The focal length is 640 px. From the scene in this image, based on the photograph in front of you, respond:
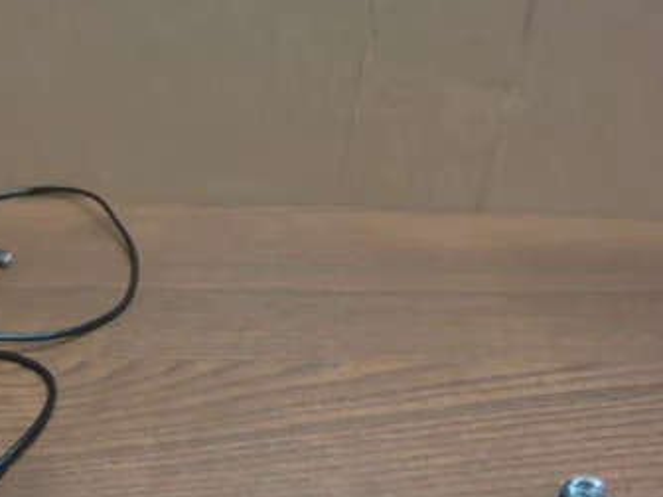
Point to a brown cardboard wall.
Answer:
(239, 54)

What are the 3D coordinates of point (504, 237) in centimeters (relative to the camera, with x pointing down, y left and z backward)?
(-0.9, -15.6, -62.3)

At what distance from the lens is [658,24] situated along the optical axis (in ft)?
2.099

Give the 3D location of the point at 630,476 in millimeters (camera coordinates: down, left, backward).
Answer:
(122, -157, -357)

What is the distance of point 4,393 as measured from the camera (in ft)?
1.103

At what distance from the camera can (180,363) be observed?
386mm

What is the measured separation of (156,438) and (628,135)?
565 mm

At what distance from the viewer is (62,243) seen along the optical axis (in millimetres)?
505

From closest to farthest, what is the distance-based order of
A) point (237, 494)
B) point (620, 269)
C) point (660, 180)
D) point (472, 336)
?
point (237, 494)
point (472, 336)
point (620, 269)
point (660, 180)

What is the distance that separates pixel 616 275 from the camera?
0.582 metres

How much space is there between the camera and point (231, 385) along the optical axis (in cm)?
37.5

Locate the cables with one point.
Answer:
(20, 338)

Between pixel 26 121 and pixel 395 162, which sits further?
pixel 395 162

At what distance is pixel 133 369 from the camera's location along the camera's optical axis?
0.372 m

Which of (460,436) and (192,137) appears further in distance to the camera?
(192,137)

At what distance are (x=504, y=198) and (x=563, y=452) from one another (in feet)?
1.190

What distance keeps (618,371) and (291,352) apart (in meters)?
0.217

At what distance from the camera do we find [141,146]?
0.582 metres

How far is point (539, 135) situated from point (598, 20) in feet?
0.356
